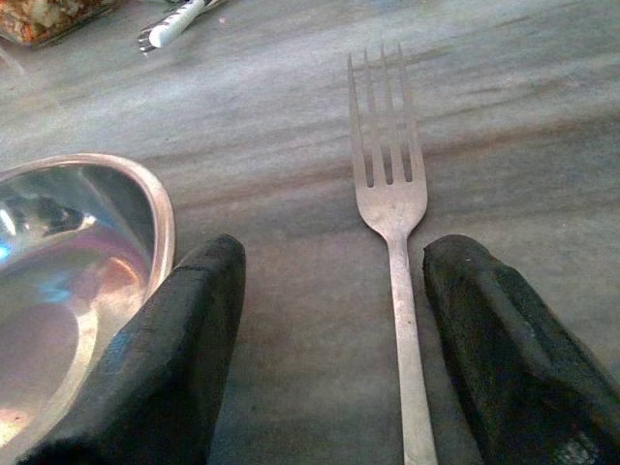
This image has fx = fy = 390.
what's the real distance the spot at pixel (411,217) to the spot at pixel (427,345) -> Roughly 3.8cm.
What's the distance between the spot at pixel (39,116) and the spot at pixel (333,220)? -> ~22.3cm
How far is the spot at pixel (427,345) from me, looking through this camera? -> 9.1cm or so.
quick check: the spot at pixel (333,220) or the spot at pixel (191,209) closer to cam? -> Going with the spot at pixel (333,220).
How far from the camera would you say the spot at pixel (39,116) is? -> Looks like 24.2cm.
